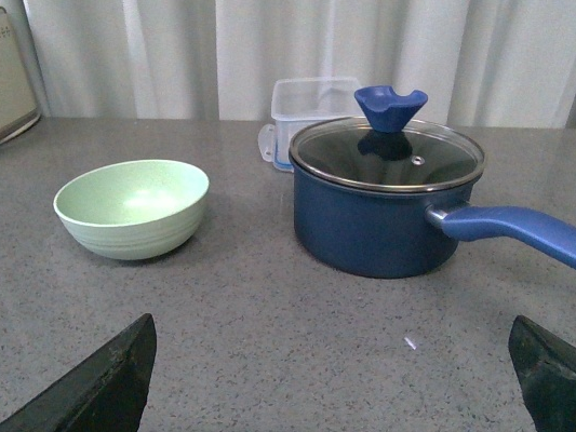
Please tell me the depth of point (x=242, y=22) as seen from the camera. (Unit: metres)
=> 0.680
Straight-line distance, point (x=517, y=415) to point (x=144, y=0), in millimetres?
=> 708
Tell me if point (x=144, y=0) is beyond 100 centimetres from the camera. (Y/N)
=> N
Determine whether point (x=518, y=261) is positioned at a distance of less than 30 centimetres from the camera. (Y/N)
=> N
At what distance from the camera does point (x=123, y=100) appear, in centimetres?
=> 77.7
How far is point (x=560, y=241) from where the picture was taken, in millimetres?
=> 245
